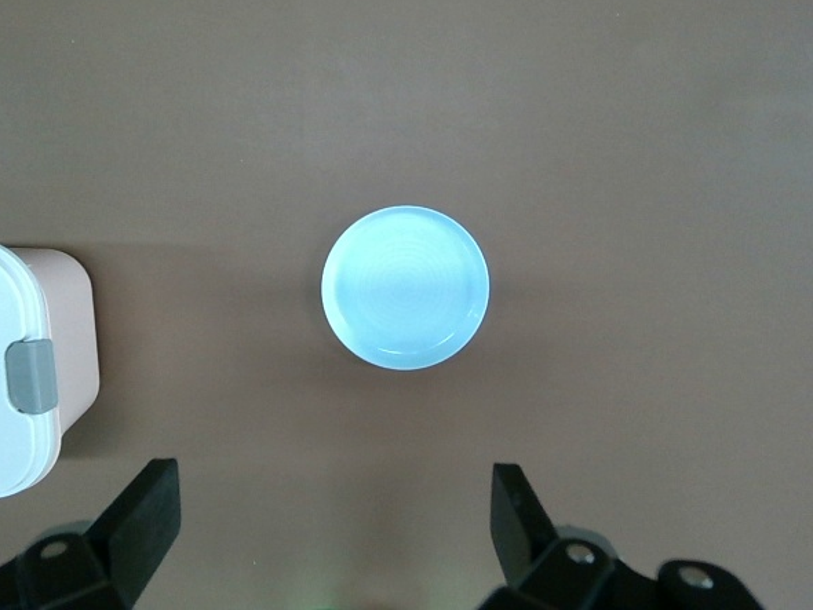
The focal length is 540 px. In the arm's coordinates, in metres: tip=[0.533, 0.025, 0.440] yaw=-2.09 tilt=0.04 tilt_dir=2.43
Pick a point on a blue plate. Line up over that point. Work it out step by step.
Blue plate: at (404, 287)
Where the gripper would land: (365, 274)
Offset right in the picture: about 0.043 m
Offset up in the picture: about -0.016 m
Picture right, in the arm's axes = (cos(yaw), sin(yaw)) = (cos(-2.09), sin(-2.09)) = (-0.496, -0.868)
Picture up, in the arm's axes = (-sin(yaw), cos(yaw)) = (0.868, -0.496)
Move = offset right * picture right + offset up * picture up = 0.043 * (-0.496, -0.868) + (-0.016) * (0.868, -0.496) = (-0.035, -0.029) m
Target = tip + move = (0.533, 0.025) + (-0.035, -0.029) = (0.498, -0.004) m
Distance to move = sqrt((-0.035)^2 + (-0.029)^2) = 0.045 m
Lined up to begin with (within 0.02 m)? 0.045 >= 0.02, so no
